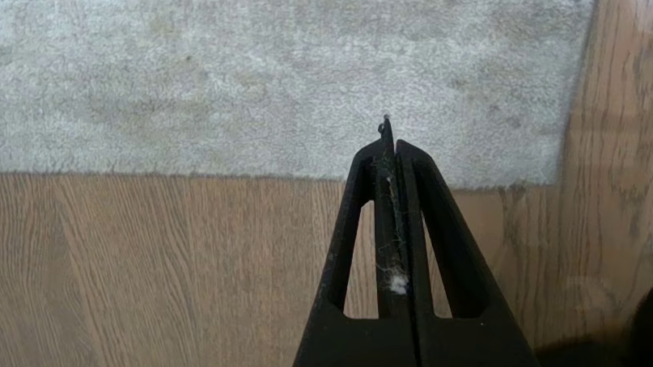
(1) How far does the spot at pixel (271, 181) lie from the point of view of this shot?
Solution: 506mm
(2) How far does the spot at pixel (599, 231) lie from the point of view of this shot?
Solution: 509mm
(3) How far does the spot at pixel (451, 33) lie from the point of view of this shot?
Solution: 428mm
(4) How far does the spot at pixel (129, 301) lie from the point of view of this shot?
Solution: 579mm
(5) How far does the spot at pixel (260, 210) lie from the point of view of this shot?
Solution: 521mm
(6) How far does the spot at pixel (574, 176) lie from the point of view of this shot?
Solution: 488mm
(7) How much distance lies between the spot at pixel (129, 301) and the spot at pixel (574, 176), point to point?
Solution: 484mm
